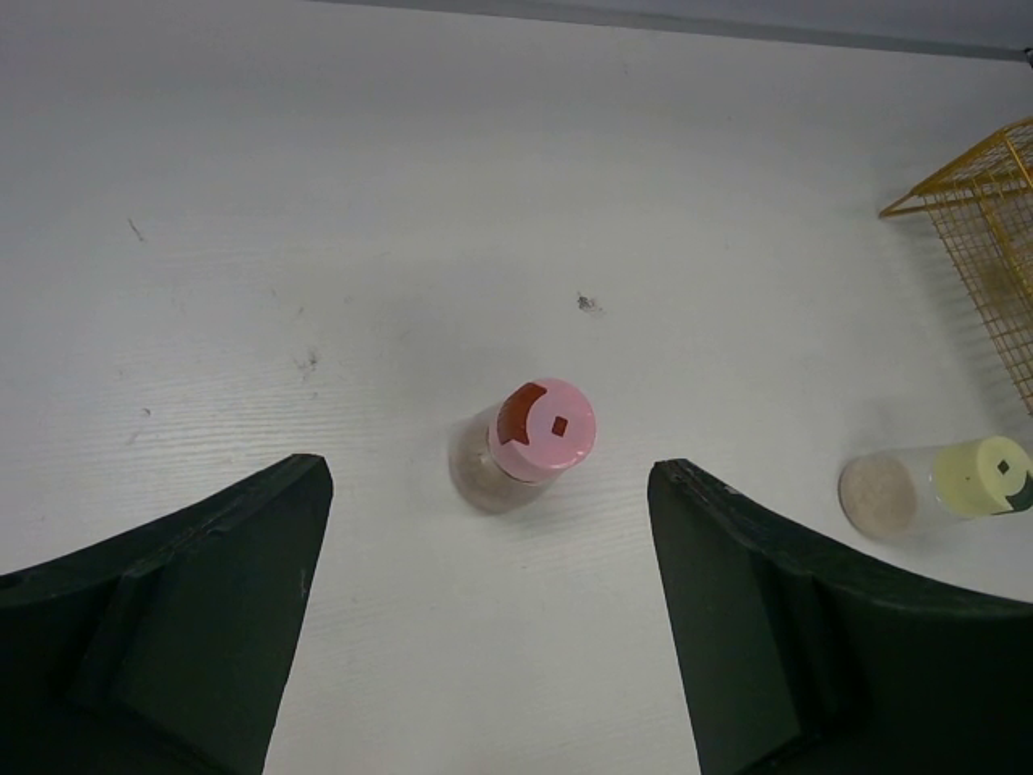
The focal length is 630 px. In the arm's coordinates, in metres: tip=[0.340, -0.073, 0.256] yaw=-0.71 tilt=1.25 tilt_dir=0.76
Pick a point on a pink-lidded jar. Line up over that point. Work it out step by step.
Pink-lidded jar: at (510, 451)
Spot straight below the gripper: (384, 561)
Offset right in the picture ≈ 0.047 m
Offset up in the picture ≈ 0.043 m
Picture right, in the arm's axes = (cos(yaw), sin(yaw)) = (cos(-0.71), sin(-0.71)) = (0.758, -0.652)
Picture up, in the arm's axes = (-sin(yaw), cos(yaw)) = (0.652, 0.758)
Move = offset right · picture right + offset up · picture up = 0.047 · (0.758, -0.652) + 0.043 · (0.652, 0.758) = (0.064, 0.002) m
Target = tip + move = (0.340, -0.073) + (0.064, 0.002) = (0.404, -0.071) m
Length of the move = √(0.064² + 0.002²) = 0.064 m
Lined up to begin with (within 0.02 m)? 0.064 ≥ 0.02, so no
